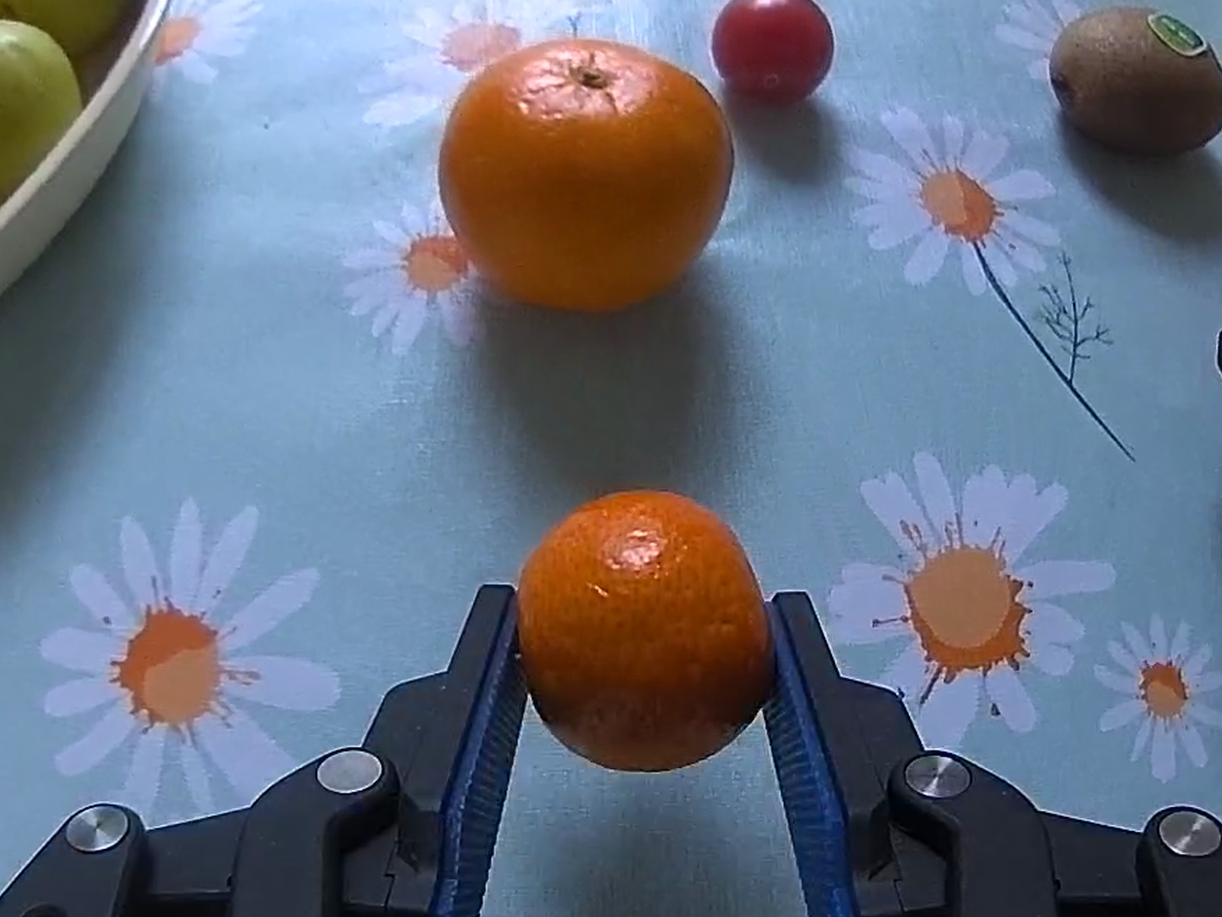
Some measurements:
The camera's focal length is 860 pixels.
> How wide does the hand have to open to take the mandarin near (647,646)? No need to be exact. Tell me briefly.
The mandarin near (647,646) measures 3 centimeters across.
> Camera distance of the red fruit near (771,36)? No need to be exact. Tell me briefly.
From the viewpoint of this photo, the red fruit near (771,36) is 20 centimeters away.
